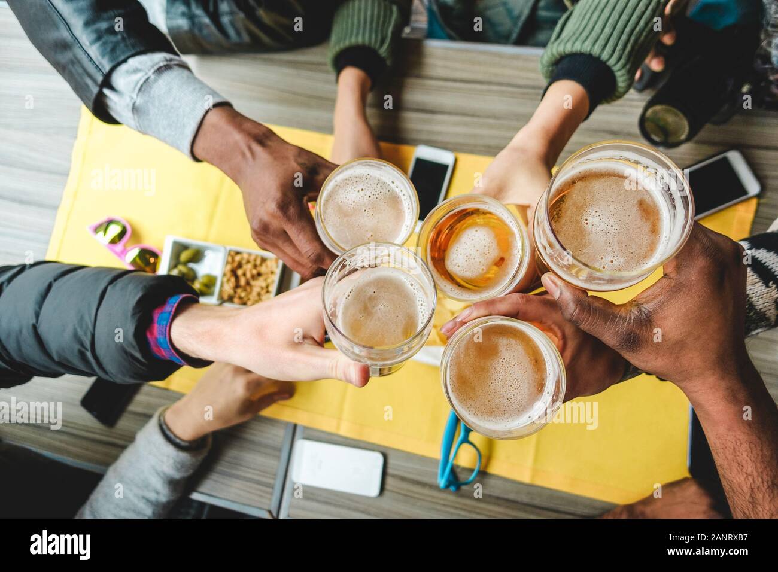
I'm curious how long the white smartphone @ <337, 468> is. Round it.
roughly 14 centimetres

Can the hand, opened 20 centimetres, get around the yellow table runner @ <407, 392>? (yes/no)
no

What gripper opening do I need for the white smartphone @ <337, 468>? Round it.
roughly 7 centimetres

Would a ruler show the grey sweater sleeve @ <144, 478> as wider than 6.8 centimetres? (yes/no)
yes

